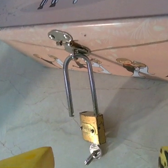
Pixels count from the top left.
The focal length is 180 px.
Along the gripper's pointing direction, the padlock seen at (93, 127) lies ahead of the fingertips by 0.056m.
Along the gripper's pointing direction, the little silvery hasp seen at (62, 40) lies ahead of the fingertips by 0.072m.
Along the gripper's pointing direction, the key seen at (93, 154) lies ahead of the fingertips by 0.054m.
